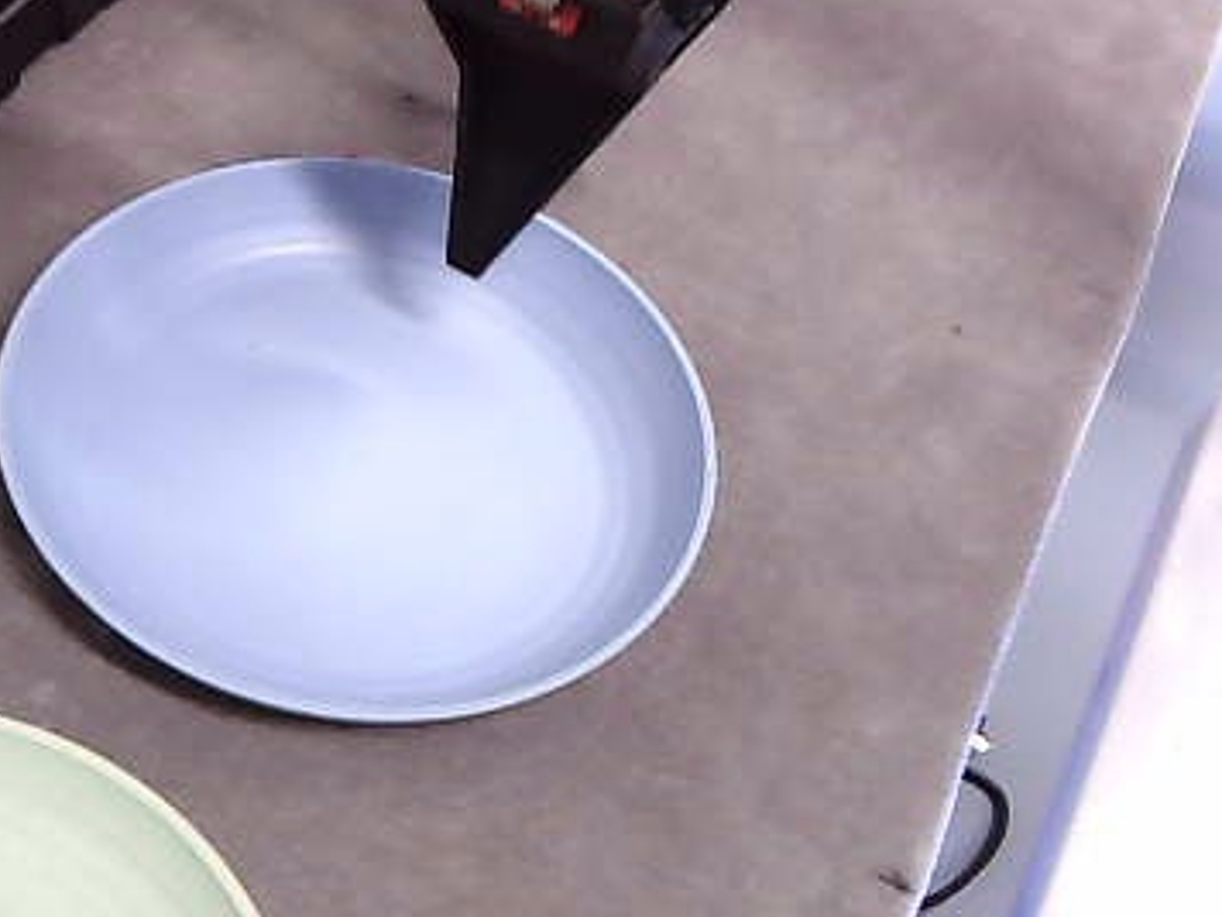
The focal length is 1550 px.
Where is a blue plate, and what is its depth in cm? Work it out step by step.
Location: (369, 482)
Edge pixels: (24, 306), (681, 576)
Size in the image = √((681 - 24)² + (576 - 306)²) = 710 px
True size ≈ 20.0 cm
Distance = focal length · true size / size in the image = 1550 · 20.0 / 710 = 43.7 cm
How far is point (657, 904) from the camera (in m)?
0.391
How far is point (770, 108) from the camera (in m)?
0.558
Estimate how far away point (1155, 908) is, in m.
0.410
